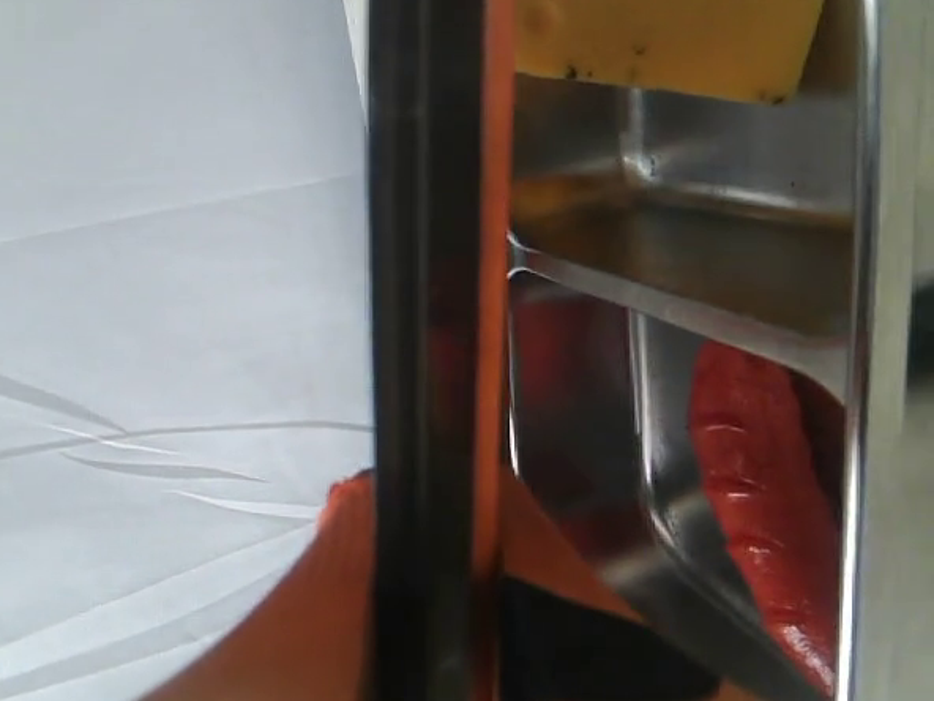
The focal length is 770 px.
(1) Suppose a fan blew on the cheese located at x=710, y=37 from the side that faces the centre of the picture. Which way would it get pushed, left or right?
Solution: right
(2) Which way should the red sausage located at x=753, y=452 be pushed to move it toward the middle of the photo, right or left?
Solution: left
